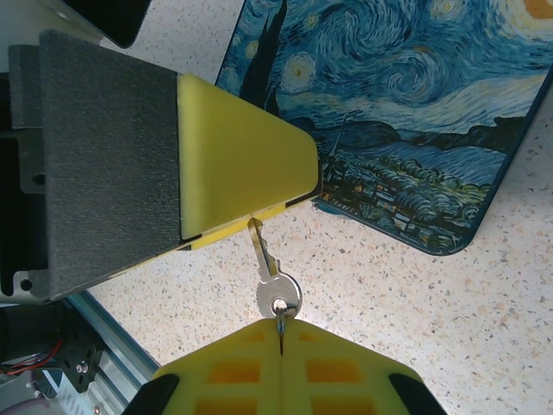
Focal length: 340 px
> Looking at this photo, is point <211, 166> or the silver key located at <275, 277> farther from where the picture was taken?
Of point <211, 166> and the silver key located at <275, 277>, the one sitting further away is the silver key located at <275, 277>.
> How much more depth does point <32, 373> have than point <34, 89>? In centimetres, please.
Depth-wise, point <32, 373> exceeds point <34, 89> by 37.7 cm.
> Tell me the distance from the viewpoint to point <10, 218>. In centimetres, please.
The camera's distance to point <10, 218> comes out to 8.4 cm.
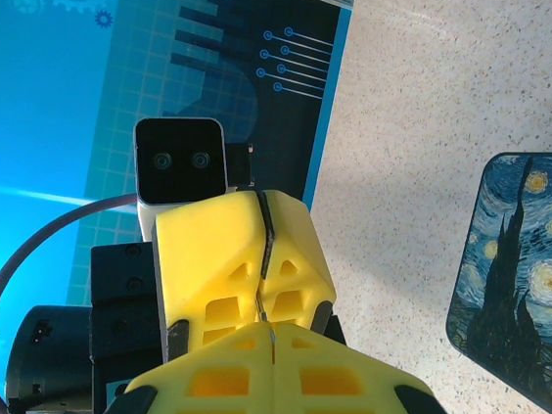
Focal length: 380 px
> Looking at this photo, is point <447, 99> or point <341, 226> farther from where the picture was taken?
Of point <447, 99> and point <341, 226>, the one sitting further away is point <341, 226>.
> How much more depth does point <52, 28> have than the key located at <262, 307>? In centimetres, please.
Depth-wise, point <52, 28> exceeds the key located at <262, 307> by 52.7 cm.
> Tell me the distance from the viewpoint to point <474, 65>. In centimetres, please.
The camera's distance to point <474, 65> comes out to 38.0 cm.
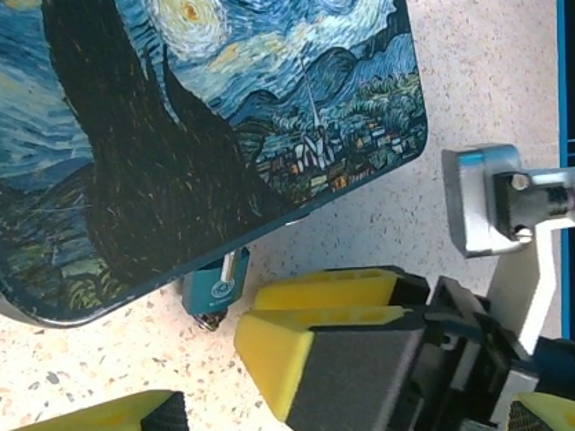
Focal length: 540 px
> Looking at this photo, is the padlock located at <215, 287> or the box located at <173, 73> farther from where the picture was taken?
Of the padlock located at <215, 287> and the box located at <173, 73>, the one sitting further away is the padlock.
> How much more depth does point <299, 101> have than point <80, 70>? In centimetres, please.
Depth-wise, point <299, 101> exceeds point <80, 70> by 4.9 cm.
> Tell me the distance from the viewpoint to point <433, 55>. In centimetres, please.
The camera's distance to point <433, 55> comes out to 38.7 cm.
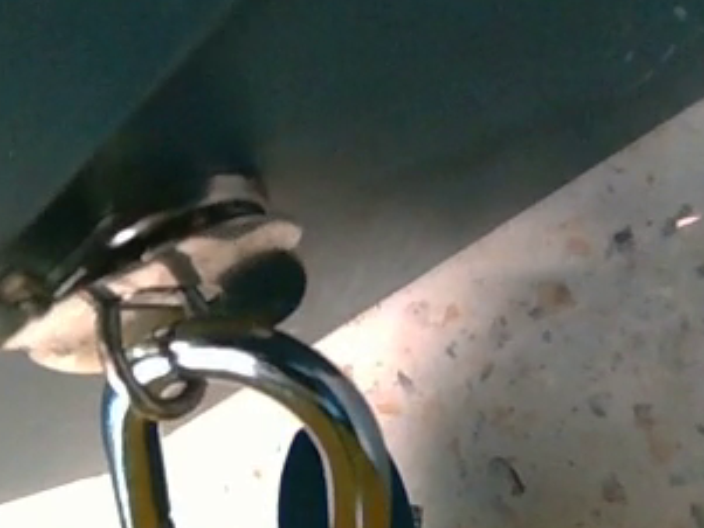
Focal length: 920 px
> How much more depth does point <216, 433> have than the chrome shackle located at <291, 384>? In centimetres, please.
Depth-wise, point <216, 433> exceeds the chrome shackle located at <291, 384> by 4.9 cm.
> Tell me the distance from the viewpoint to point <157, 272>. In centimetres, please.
The camera's distance to point <157, 272> comes out to 6.6 cm.
